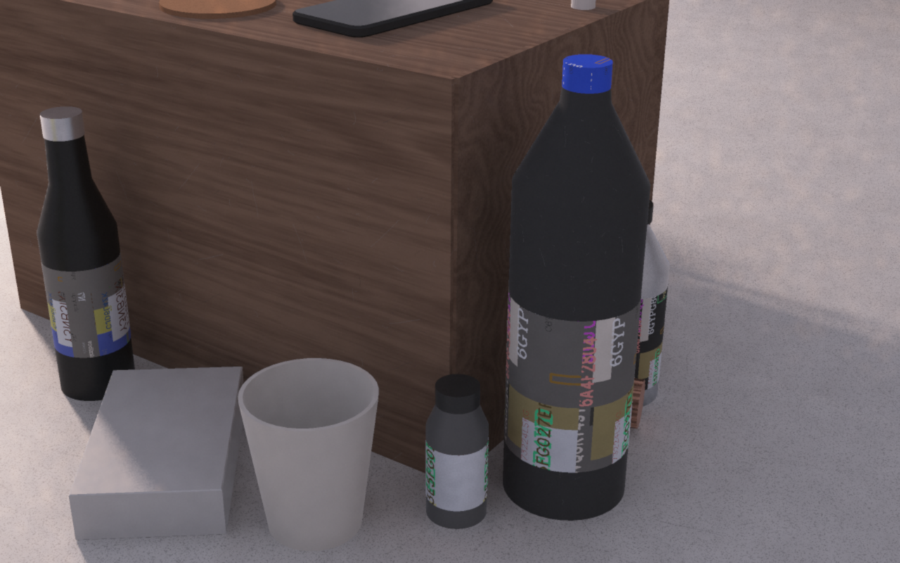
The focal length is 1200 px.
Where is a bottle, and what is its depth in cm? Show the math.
Pixel: (574, 303)
Edge pixels: (567, 520), (586, 54)
Apparent size = √((586 − 567)² + (520 − 54)²) = 466 px
Physical size ≈ 31.7 cm
Depth = focal length × physical size / apparent size = 1200 × 31.7 / 466 = 81.6 cm
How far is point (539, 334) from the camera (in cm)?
77.5
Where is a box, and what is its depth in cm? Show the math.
Pixel: (160, 455)
Edge pixels: (83, 455), (238, 450)
Apparent size = √((238 − 83)² + (455 − 450)²) = 155 px
Physical size ≈ 10.6 cm
Depth = focal length × physical size / apparent size = 1200 × 10.6 / 155 = 82.1 cm
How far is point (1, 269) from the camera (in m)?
1.185
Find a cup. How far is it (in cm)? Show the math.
Pixel: (313, 461)
Edge pixels: (299, 359), (344, 542)
Apparent size = √((344 − 299)² + (542 − 359)²) = 188 px
Physical size ≈ 12.6 cm
Depth = focal length × physical size / apparent size = 1200 × 12.6 / 188 = 80.4 cm
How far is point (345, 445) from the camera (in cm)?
75.8
